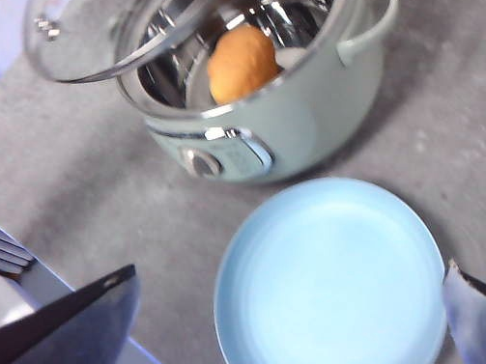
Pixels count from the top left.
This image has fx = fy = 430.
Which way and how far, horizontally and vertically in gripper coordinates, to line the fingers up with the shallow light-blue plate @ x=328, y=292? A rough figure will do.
right 3cm, down 15cm
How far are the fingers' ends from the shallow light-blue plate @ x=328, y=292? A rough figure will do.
about 26cm
